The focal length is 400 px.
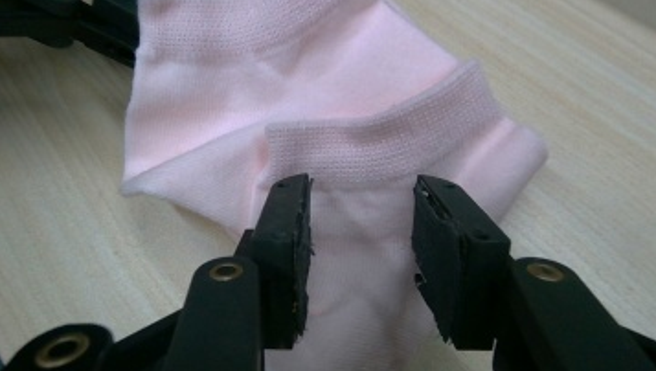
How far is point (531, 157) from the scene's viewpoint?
0.330 feet

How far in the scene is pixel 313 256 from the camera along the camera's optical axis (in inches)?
4.00

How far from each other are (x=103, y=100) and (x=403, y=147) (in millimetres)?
119

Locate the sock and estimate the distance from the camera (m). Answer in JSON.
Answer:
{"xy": [307, 81], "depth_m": 0.124}

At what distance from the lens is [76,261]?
0.130 meters

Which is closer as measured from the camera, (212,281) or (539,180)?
(212,281)

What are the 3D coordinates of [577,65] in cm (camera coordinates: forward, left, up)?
(13.9, -8.8, 4.2)

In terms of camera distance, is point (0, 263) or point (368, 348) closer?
point (368, 348)

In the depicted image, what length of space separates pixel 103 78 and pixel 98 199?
5.0 cm

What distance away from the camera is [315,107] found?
12.2 cm

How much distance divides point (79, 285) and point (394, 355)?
100mm

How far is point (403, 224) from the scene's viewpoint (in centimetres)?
9.7

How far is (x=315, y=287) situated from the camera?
10.2 centimetres

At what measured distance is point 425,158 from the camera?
95 millimetres

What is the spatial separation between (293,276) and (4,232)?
0.123m

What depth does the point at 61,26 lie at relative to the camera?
110 millimetres

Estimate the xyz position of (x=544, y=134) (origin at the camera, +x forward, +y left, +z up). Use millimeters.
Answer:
(131, -72, 17)
